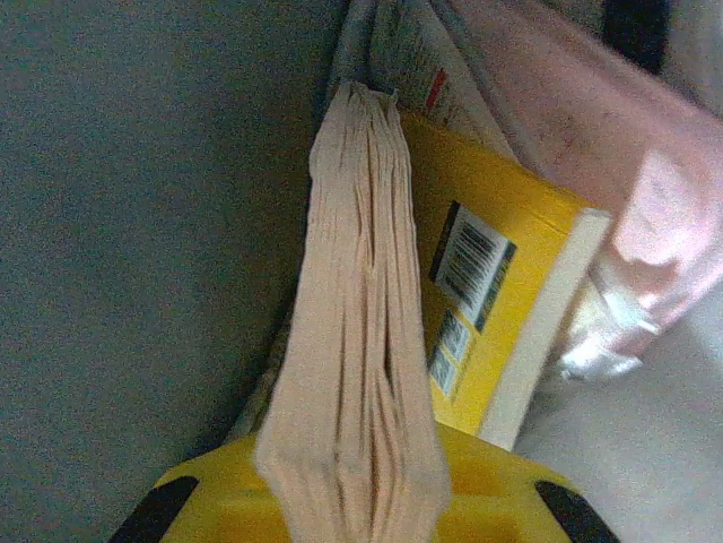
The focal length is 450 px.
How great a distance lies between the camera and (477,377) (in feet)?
0.524

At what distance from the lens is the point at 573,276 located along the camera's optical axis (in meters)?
0.136

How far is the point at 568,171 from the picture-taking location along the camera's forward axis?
0.150 m

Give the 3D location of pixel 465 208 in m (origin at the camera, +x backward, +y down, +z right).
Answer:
(-0.168, -0.024, 0.040)

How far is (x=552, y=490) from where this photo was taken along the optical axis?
6.1 cm

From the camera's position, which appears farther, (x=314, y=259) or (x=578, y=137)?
(x=578, y=137)

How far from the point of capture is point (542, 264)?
137mm

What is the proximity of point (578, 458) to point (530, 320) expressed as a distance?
11.9 centimetres

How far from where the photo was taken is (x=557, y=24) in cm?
15.7

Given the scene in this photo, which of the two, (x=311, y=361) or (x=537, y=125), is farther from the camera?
(x=537, y=125)

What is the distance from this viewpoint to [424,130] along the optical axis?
19.1cm

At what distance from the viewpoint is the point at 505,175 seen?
0.496ft

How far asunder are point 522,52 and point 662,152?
0.066 metres

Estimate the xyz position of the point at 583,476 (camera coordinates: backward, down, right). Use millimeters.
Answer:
(-214, 100, 109)

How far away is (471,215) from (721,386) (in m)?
0.112

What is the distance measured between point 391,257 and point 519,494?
39mm

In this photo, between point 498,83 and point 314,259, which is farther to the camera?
point 498,83

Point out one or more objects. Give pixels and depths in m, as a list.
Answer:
- book [356,328]: 0.067 m
- pink wrapper [667,215]: 0.128 m
- yellow cover [496,272]: 0.154 m
